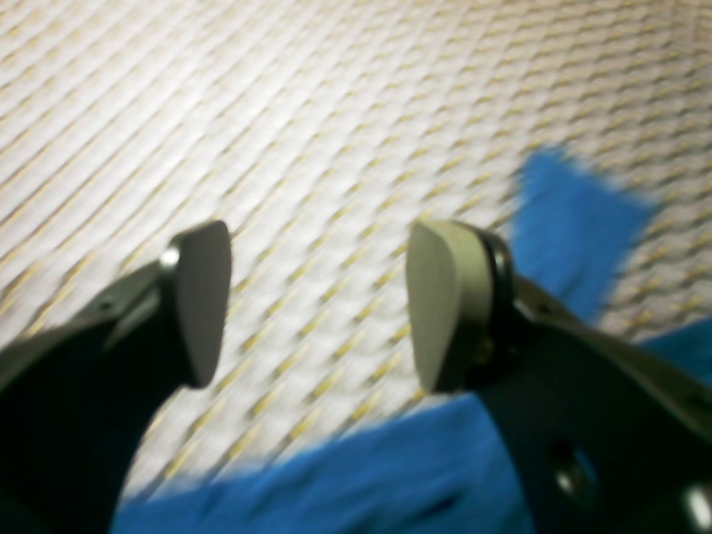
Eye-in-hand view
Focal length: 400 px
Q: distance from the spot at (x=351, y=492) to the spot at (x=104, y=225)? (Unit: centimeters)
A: 25.4 cm
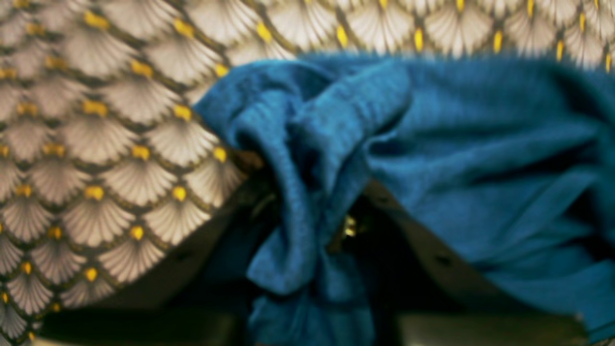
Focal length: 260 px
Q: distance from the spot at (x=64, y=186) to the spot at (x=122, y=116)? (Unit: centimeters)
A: 4.5 cm
